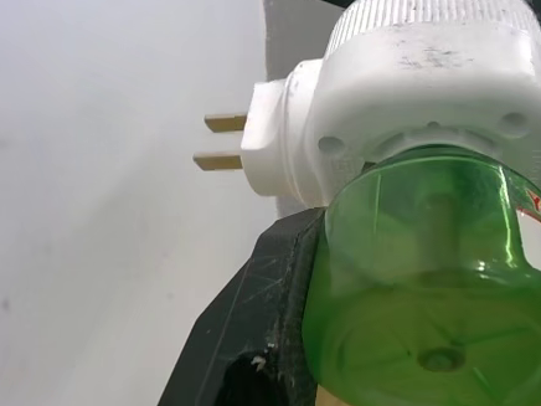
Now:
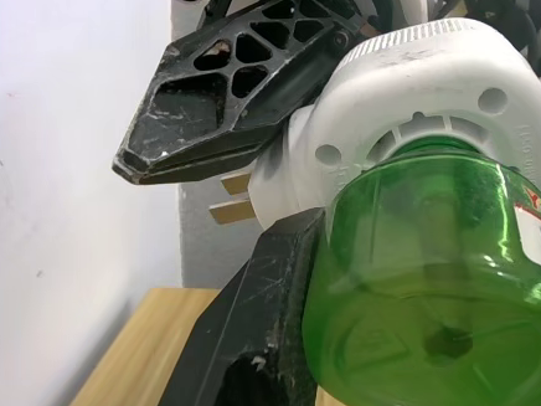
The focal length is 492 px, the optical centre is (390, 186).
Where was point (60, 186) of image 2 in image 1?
[184, 218]
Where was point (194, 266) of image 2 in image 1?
hidden
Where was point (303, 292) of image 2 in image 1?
on the gripper
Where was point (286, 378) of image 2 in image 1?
on the gripper
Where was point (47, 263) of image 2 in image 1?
[177, 286]
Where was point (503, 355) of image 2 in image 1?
on the gripper
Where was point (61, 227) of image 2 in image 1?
[186, 255]
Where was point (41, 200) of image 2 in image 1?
[171, 230]
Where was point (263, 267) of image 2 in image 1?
on the gripper
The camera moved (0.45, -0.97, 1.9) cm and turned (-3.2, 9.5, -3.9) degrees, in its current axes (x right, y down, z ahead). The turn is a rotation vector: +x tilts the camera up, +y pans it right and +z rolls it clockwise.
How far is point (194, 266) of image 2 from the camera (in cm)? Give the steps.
Same point in image 1: hidden, so can't triangulate
Depth by eye ≈ 69.0 cm
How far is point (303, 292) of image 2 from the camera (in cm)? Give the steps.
Same point in image 1: it moves with the camera, so can't triangulate
Depth by eye ≈ 7.4 cm
